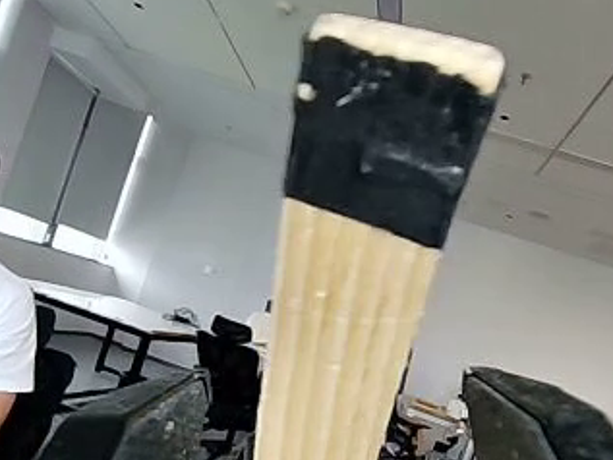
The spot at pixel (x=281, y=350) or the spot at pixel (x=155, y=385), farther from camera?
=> It's the spot at pixel (x=281, y=350).
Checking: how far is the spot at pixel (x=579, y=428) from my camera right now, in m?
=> Approximately 0.067 meters.
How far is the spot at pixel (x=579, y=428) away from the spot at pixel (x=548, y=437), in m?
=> About 0.004 meters.
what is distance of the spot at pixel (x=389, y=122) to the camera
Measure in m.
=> 0.091 meters.
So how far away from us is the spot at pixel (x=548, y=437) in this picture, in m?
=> Roughly 0.066 meters from the viewpoint.
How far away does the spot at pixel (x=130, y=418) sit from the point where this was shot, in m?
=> 0.069 meters, roughly.
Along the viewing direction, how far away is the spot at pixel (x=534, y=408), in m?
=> Its depth is about 0.072 meters.
